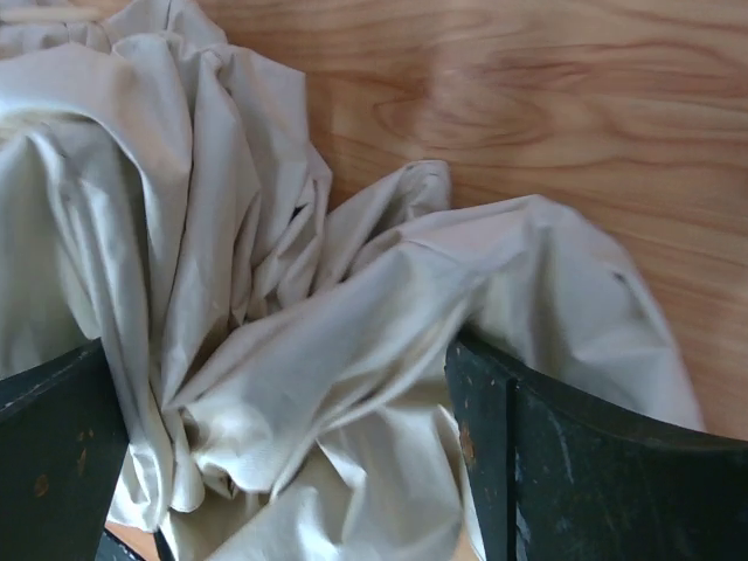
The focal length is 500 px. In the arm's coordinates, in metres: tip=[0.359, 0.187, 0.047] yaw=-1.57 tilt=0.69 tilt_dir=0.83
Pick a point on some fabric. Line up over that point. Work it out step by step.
Fabric: at (77, 174)
Where the gripper would land: (295, 338)
Gap right in the image ≈ -0.022 m
Gap up in the image ≈ 0.055 m
Image right, in the arm's axes = (cos(yaw), sin(yaw)) = (cos(-1.57), sin(-1.57)) = (0.001, -1.000)
Image up, in the arm's axes = (-sin(yaw), cos(yaw)) = (1.000, 0.001)
Move = gap right × image right + gap up × image up = -0.022 × (0.001, -1.000) + 0.055 × (1.000, 0.001) = (0.055, 0.022) m
Target = tip + move = (0.359, 0.187) + (0.055, 0.022) = (0.414, 0.209) m
Length of the move = √(0.055² + 0.022²) = 0.059 m
Lined up before the move (within 0.02 m)? 0.059 ≥ 0.02, so no
